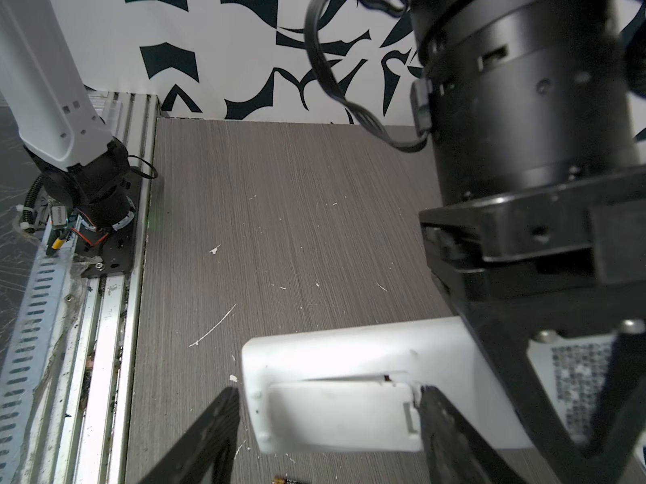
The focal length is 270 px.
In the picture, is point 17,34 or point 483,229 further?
point 17,34

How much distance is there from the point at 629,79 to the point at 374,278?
423 millimetres

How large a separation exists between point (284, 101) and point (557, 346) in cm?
73.7

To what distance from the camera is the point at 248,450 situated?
331 millimetres

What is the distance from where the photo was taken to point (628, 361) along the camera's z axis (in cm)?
8.2

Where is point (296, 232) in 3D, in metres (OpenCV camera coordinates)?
(-0.050, -0.015, 0.507)

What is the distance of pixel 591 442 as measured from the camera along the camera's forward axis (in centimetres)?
8.9

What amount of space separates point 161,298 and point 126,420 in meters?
0.143

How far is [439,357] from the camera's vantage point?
3.96 inches

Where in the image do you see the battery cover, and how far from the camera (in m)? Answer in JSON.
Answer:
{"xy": [339, 414], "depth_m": 0.108}

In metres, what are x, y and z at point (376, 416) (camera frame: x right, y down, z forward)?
(0.021, 0.064, 0.105)

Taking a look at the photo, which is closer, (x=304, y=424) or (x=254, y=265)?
(x=304, y=424)

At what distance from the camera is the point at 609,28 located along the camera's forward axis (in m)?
0.071

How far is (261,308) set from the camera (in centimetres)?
42.3

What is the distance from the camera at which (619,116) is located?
72 mm

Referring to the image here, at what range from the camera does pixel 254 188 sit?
1.781ft

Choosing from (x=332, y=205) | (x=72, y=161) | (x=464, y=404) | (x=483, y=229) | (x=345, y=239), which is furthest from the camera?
(x=332, y=205)

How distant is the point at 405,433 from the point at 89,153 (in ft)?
1.310
